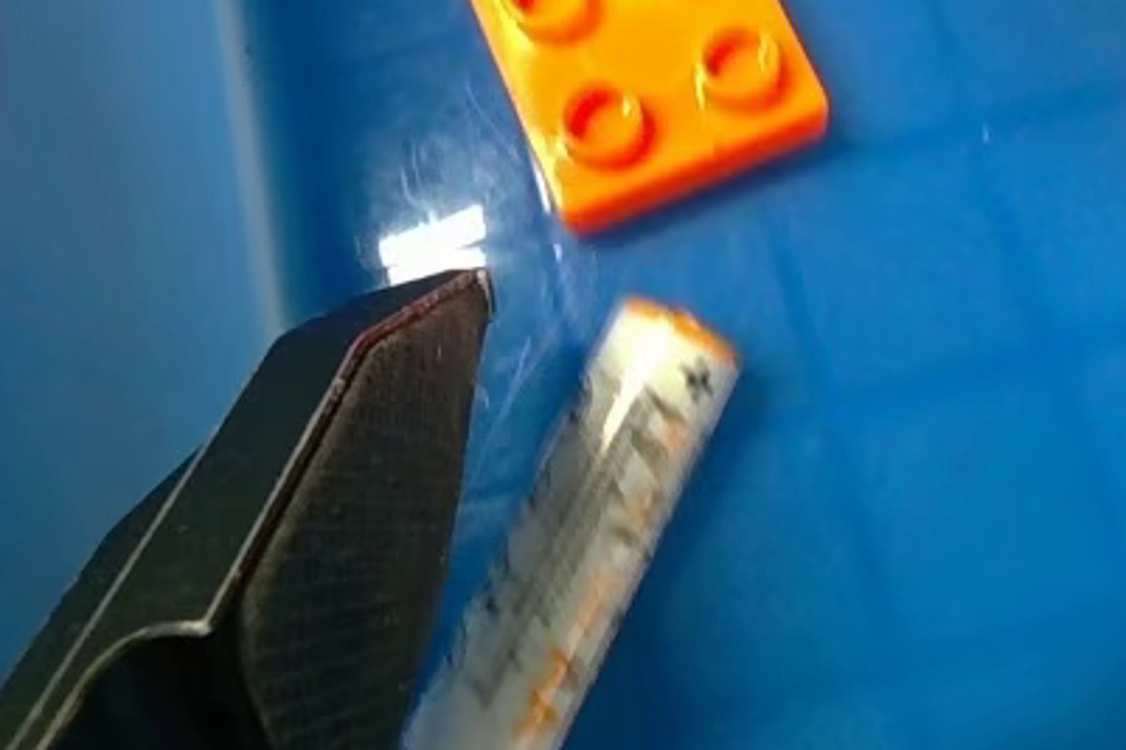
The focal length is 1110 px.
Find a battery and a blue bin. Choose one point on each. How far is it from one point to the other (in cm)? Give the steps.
Battery: at (548, 608), depth ≈ 9.8 cm
Blue bin: at (989, 616), depth ≈ 10.6 cm
Gap across the image ≈ 4.1 cm
Depth gap = 10.6 - 9.8 = 0.8 cm
Straight-line distance = √(gap across the image² + depth gap²) = √(4.1² + 0.8²) = 4.2 cm
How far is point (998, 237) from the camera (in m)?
0.118
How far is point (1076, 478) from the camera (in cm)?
11.0
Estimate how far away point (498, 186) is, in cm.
11.7
